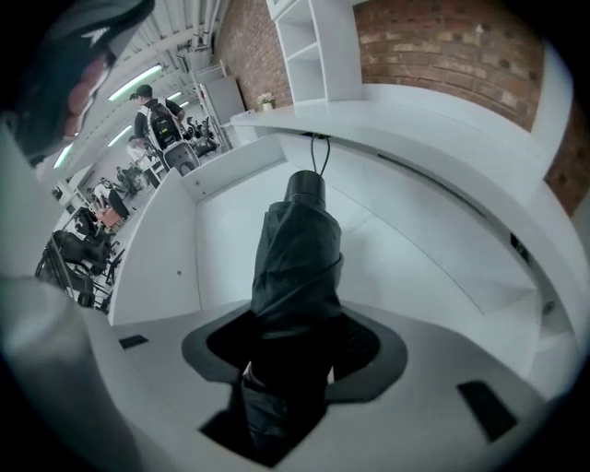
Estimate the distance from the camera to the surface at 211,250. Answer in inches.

8.2

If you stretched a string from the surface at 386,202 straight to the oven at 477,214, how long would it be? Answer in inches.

not in view

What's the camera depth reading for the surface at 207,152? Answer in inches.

75.4

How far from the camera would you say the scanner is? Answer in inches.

not in view

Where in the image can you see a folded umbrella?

298,249

